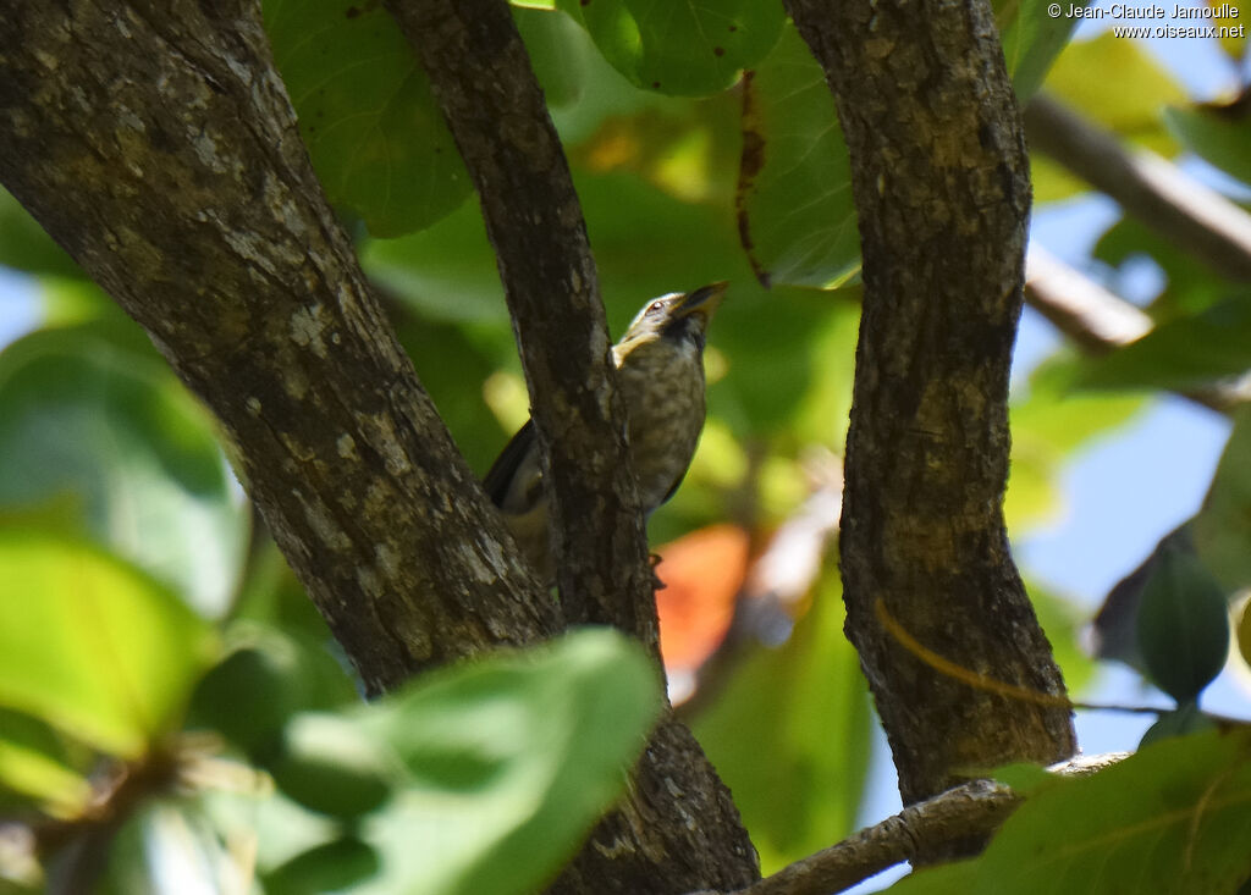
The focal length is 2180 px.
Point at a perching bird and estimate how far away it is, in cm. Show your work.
Position in the image: (648, 415)
Endpoints: (518, 545), (726, 285)
Size in the image = √((726 - 518)² + (545 - 285)²) = 333 px
Physical size ≈ 17.0 cm
Distance = focal length · physical size / size in the image = 2180 · 17.0 / 333 = 111.3 cm
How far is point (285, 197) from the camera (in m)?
0.692
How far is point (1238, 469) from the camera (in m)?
0.801
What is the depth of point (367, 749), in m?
0.567
